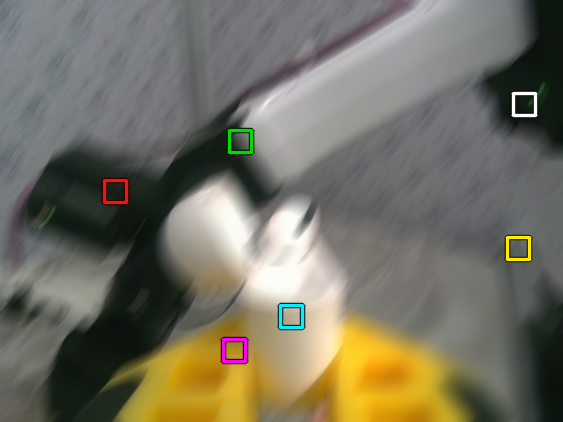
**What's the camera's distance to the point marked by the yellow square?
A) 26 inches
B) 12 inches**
A)

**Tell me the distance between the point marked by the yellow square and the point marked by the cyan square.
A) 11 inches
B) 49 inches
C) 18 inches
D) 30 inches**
D)

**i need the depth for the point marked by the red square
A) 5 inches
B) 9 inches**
B)

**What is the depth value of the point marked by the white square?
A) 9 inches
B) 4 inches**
A)

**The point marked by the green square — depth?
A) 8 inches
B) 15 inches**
A)

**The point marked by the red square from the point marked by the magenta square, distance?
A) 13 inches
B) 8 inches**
B)

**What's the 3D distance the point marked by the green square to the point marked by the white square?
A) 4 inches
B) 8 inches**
B)

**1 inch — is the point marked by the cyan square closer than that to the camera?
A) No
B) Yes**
A)

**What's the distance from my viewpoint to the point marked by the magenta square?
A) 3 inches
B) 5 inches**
A)

